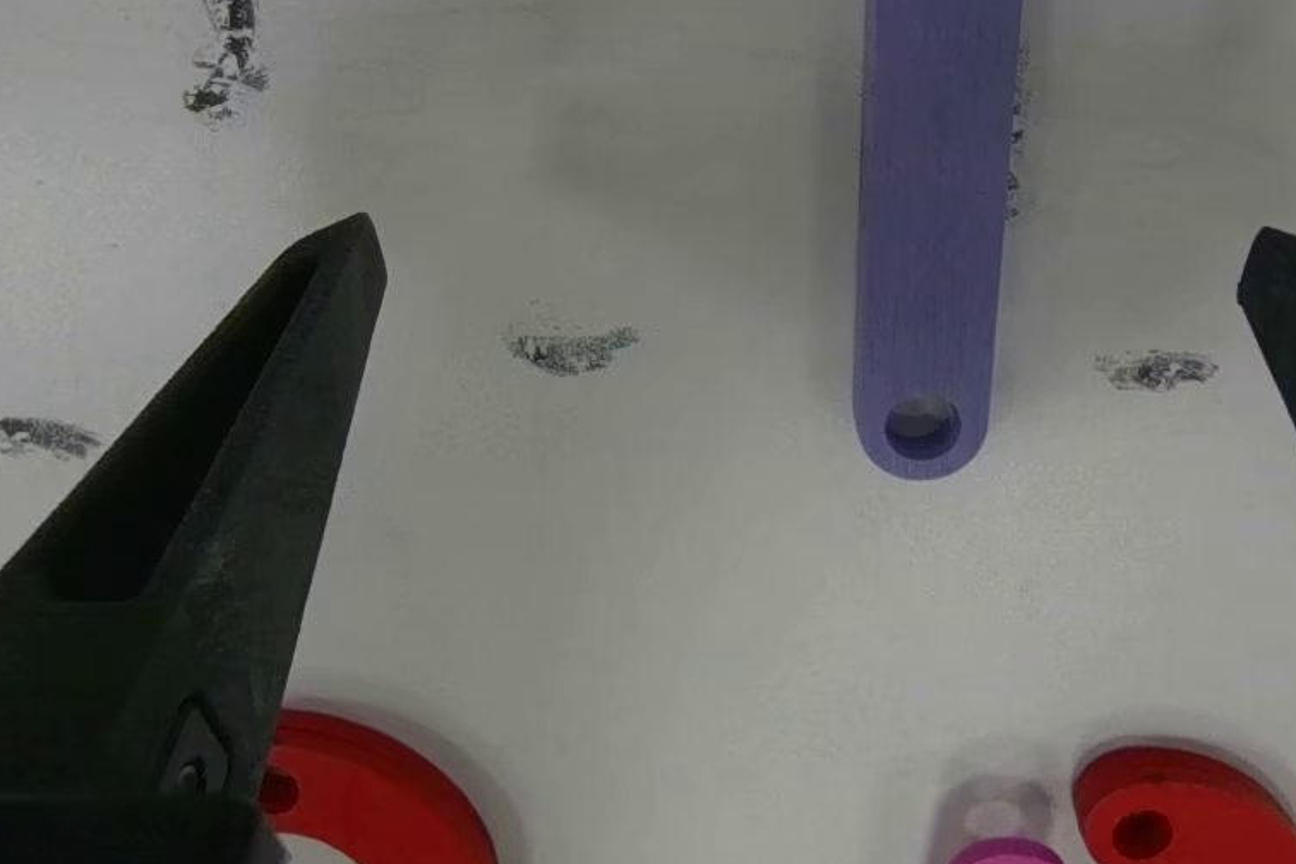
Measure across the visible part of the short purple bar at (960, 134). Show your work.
True size ~ 2.0 cm
Opposite edges: (861, 130), (1018, 137)
Apparent size = sqrt((1018 - 861)**2 + (137 - 130)**2) = 157 px
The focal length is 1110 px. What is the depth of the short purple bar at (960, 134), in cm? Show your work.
Distance from the camera = focal length * true size / apparent size = 1110 * 2.0 / 157 = 14.1 cm
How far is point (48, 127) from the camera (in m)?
0.148
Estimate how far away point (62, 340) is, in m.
0.157
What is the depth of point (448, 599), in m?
0.170
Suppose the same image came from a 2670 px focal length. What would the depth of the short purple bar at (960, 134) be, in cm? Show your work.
Distance from the camera = focal length * true size / apparent size = 2670 * 2.0 / 157 = 34.0 cm
